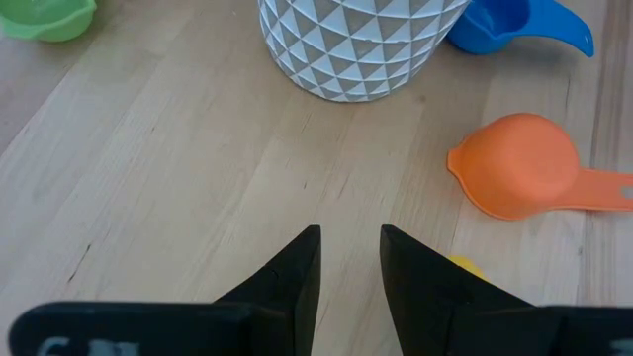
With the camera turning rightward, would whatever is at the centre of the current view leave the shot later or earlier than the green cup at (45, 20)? later
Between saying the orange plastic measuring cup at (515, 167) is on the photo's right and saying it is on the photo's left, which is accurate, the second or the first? the first
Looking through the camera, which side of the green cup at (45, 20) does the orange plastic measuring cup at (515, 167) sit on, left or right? right
